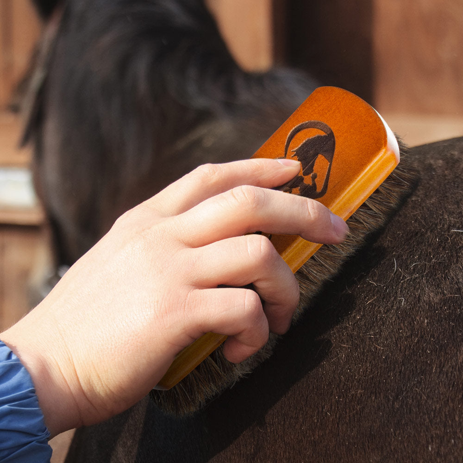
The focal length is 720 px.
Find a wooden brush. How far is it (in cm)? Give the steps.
Pixel: (324, 177)
Edges: (183, 413), (375, 112)
Size in the image = sqrt((375 - 183)^2 + (413 - 112)^2) = 357 px
Physical size ≈ 16.0 cm
Distance from the camera = focal length * physical size / size in the image = 720 * 16.0 / 357 = 32.3 cm
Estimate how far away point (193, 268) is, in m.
0.302
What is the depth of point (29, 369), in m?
0.298
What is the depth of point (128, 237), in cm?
32.0
